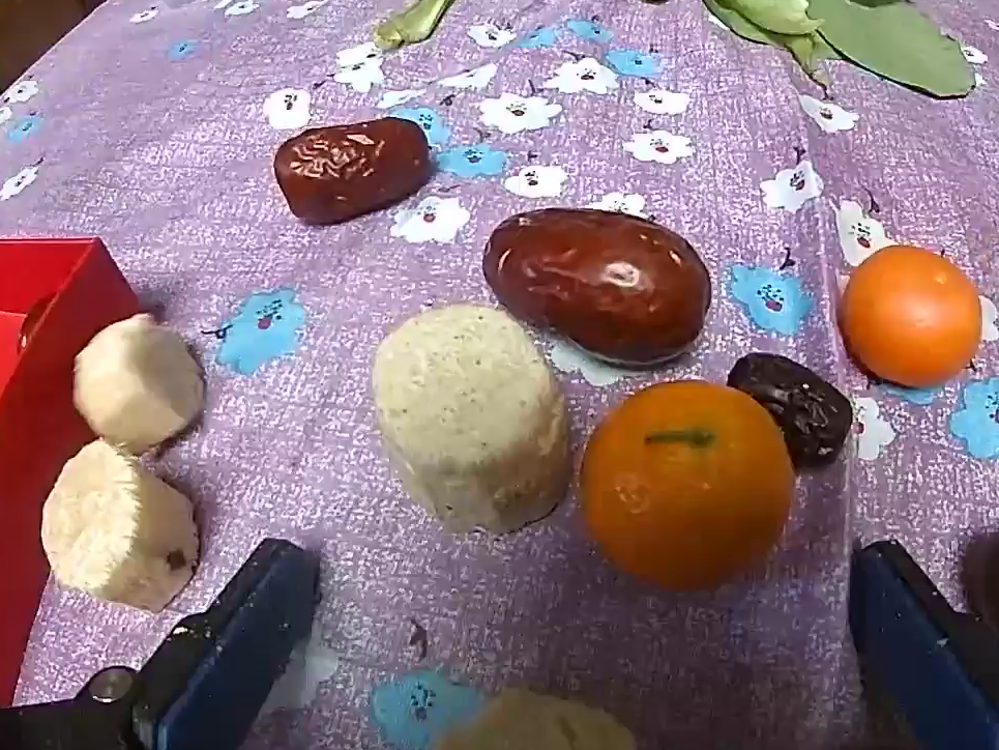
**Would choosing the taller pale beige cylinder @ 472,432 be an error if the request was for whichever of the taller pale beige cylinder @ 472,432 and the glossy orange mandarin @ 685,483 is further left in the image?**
no

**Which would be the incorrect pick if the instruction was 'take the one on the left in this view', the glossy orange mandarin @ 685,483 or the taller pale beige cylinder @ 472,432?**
the glossy orange mandarin

